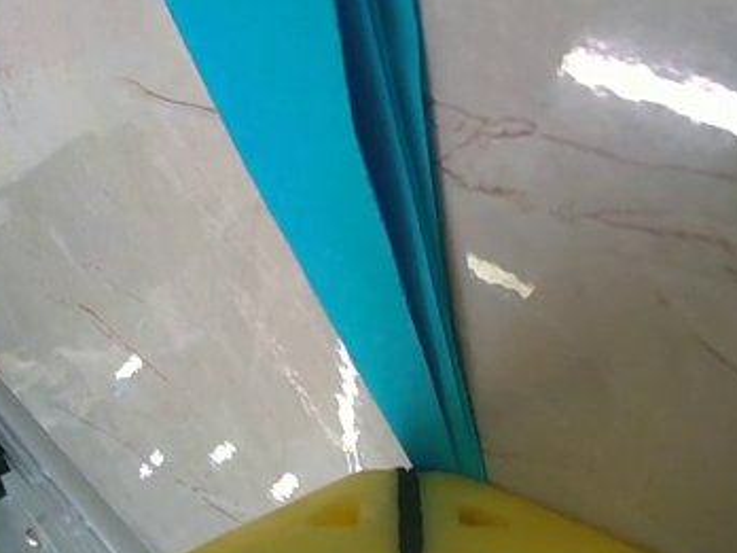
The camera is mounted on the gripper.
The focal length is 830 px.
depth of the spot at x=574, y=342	67 mm
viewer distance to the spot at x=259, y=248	99 mm
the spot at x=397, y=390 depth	86 mm
